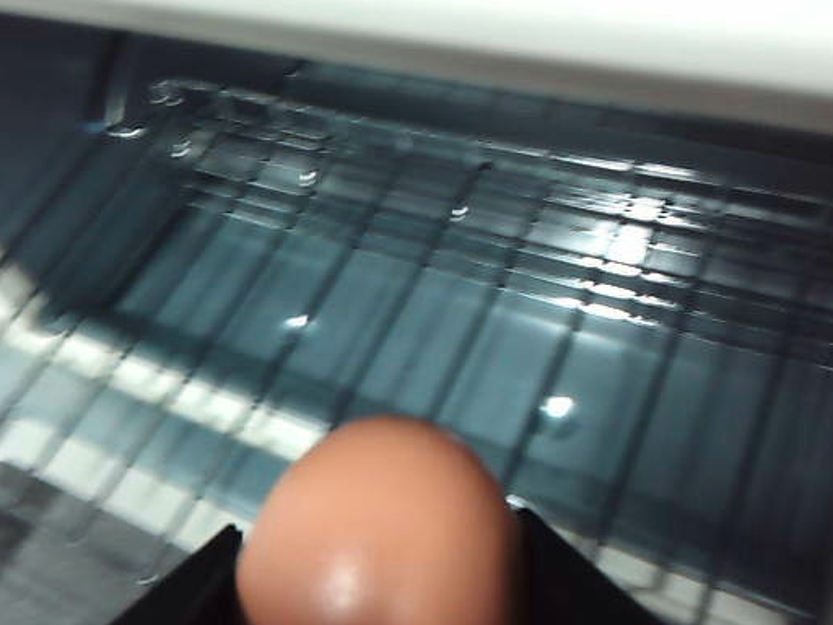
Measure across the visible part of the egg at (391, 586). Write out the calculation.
True span ≈ 3.8 cm
Endpoints: (236, 584), (519, 588)
Span in the image = √((519 - 236)² + (588 - 584)²) = 283 px
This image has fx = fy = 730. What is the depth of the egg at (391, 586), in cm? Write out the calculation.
Distance from the camera = focal length × true span / span in the image = 730 × 3.8 / 283 = 9.8 cm
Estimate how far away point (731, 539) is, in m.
0.21
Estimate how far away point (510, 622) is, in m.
0.10
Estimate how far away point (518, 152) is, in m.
0.28
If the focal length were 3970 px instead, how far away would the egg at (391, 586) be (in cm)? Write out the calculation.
Distance from the camera = focal length × true span / span in the image = 3970 × 3.8 / 283 = 53.3 cm
